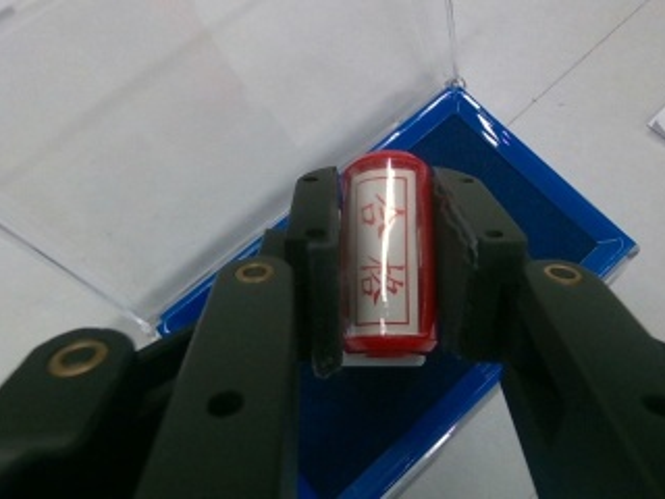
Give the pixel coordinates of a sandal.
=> No sandal in this image
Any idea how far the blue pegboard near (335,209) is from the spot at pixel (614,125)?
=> Not in the image
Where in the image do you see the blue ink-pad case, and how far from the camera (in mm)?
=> (545,221), 145 mm
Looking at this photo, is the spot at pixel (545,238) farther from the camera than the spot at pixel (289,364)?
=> Yes
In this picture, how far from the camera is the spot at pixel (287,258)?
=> 86 mm
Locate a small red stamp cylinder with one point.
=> (385,254)
